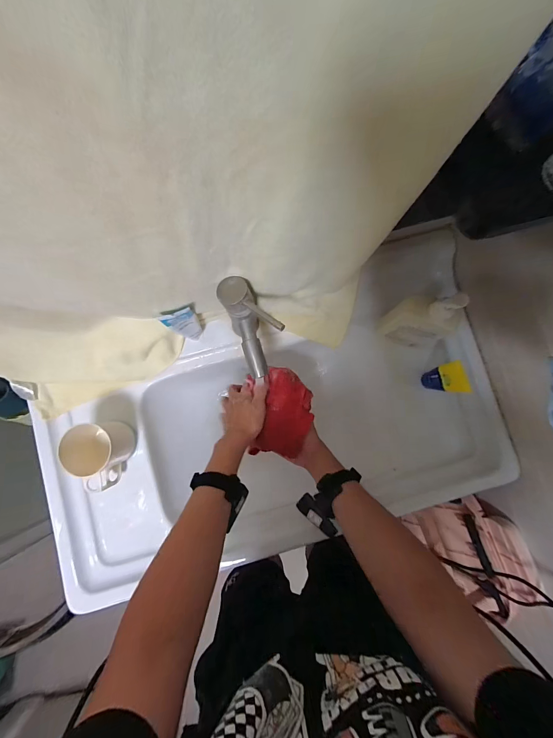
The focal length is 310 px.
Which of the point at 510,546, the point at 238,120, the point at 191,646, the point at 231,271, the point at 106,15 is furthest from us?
the point at 510,546

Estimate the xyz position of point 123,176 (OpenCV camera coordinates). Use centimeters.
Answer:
(-9.6, -12.0, 19.6)

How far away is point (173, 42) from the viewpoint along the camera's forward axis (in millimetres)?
138

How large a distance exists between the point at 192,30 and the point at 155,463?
598 millimetres

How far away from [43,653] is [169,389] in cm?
142.3

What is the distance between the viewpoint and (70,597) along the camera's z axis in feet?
1.70

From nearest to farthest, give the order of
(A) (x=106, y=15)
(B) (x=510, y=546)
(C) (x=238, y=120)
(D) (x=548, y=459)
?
(A) (x=106, y=15) < (C) (x=238, y=120) < (D) (x=548, y=459) < (B) (x=510, y=546)

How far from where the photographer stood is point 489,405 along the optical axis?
1.894 ft

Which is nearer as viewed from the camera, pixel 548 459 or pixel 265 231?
pixel 265 231

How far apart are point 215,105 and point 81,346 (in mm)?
470

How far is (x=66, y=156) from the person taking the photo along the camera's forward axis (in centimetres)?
17.2

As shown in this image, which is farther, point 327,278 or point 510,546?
point 510,546

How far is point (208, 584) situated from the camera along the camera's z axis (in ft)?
1.13

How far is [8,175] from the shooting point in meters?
0.17

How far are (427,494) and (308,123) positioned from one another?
23.08 inches

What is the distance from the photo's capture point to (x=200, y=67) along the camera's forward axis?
150 mm

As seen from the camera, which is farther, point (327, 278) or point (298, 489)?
point (298, 489)

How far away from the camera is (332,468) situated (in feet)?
1.64

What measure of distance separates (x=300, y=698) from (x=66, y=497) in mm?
477

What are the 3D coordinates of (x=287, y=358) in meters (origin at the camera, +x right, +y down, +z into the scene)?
(0.024, -0.022, 0.663)

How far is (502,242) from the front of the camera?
51.1 cm

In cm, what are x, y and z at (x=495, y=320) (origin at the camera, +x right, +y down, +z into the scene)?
(37.8, -8.3, 53.9)

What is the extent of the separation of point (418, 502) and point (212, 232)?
0.55 m
